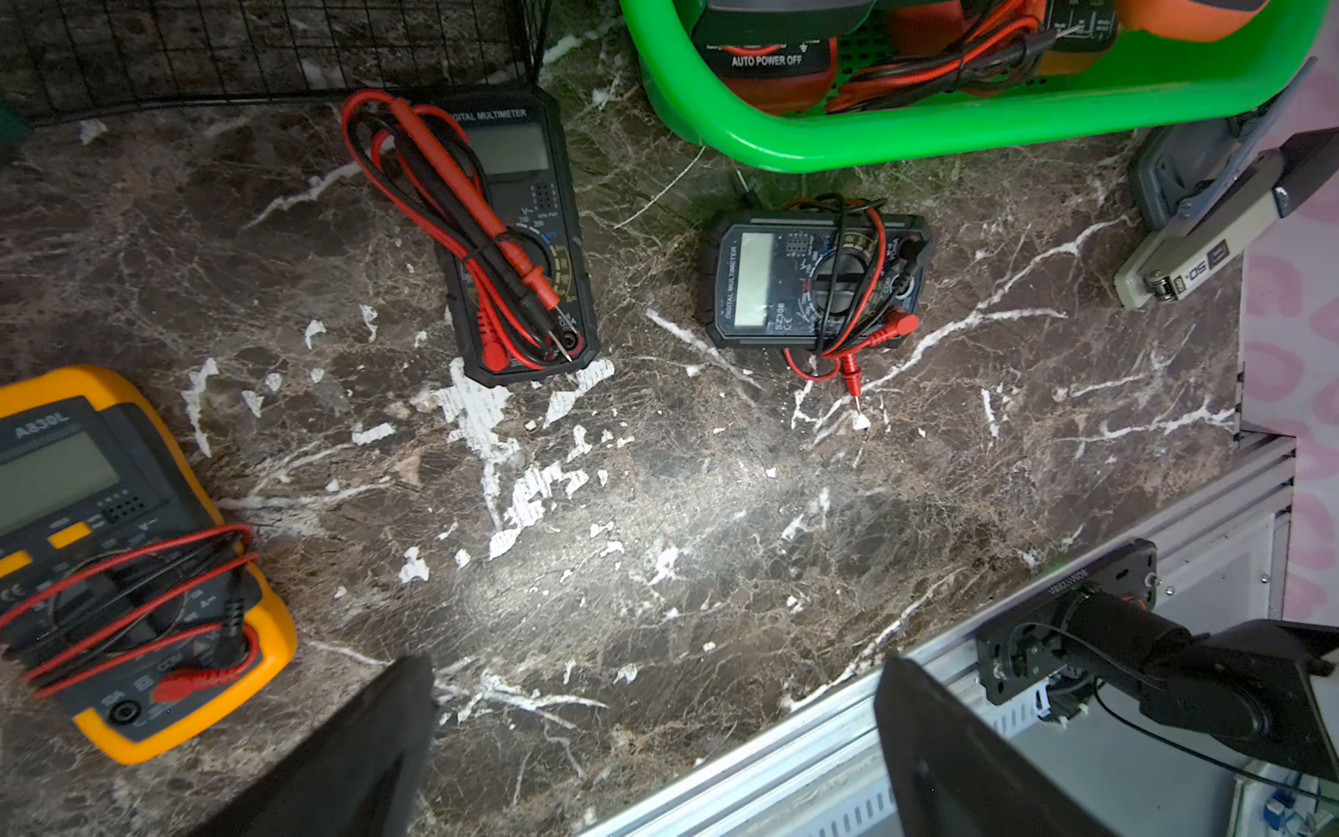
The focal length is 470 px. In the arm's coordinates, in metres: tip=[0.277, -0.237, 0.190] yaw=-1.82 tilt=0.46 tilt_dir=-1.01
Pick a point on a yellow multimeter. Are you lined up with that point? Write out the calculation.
Yellow multimeter: at (100, 486)
Going straight down, the gripper lands at: (551, 468)
Error right in the picture ≈ -0.172 m
Error up in the picture ≈ 0.015 m (as if seen from straight overhead; perspective puts the point's pixel below the landing spot)
Picture right, in the arm's axes = (cos(yaw), sin(yaw)) = (cos(-1.82), sin(-1.82)) = (-0.247, -0.969)
Picture up, in the arm's axes = (-sin(yaw), cos(yaw)) = (0.969, -0.247)
Move = error right · picture right + error up · picture up = -0.172 · (-0.247, -0.969) + 0.015 · (0.969, -0.247) = (0.057, 0.163) m
New position = tip + move = (0.277, -0.237) + (0.057, 0.163) = (0.334, -0.074) m
Length of the move = √(0.057² + 0.163²) = 0.173 m
Lined up (within 0.02 m)? 0.173 ≥ 0.02, so no
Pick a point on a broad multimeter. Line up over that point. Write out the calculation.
Broad multimeter: at (509, 120)
Going straight down, the gripper lands at: (551, 468)
Error right in the picture ≈ -0.017 m
Error up in the picture ≈ 0.155 m
Picture right, in the arm's axes = (cos(yaw), sin(yaw)) = (cos(-1.82), sin(-1.82)) = (-0.247, -0.969)
Picture up, in the arm's axes = (-sin(yaw), cos(yaw)) = (0.969, -0.247)
Move = error right · picture right + error up · picture up = -0.017 · (-0.247, -0.969) + 0.155 · (0.969, -0.247) = (0.154, -0.022) m
New position = tip + move = (0.277, -0.237) + (0.154, -0.022) = (0.431, -0.259) m
Length of the move = √(0.154² + (-0.022)²) = 0.156 m
Lined up to begin with (within 0.02 m)? 0.156 ≥ 0.02, so no
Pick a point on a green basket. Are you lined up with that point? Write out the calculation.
Green basket: at (1104, 100)
Going straight down, the gripper lands at: (551, 468)
Error right in the picture ≈ 0.231 m
Error up in the picture ≈ 0.163 m
Picture right, in the arm's axes = (cos(yaw), sin(yaw)) = (cos(-1.82), sin(-1.82)) = (-0.247, -0.969)
Picture up, in the arm's axes = (-sin(yaw), cos(yaw)) = (0.969, -0.247)
Move = error right · picture right + error up · picture up = 0.231 · (-0.247, -0.969) + 0.163 · (0.969, -0.247) = (0.101, -0.264) m
New position = tip + move = (0.277, -0.237) + (0.101, -0.264) = (0.378, -0.501) m
Length of the move = √(0.101² + (-0.264)²) = 0.283 m
Lined up (within 0.02 m)? 0.283 ≥ 0.02, so no
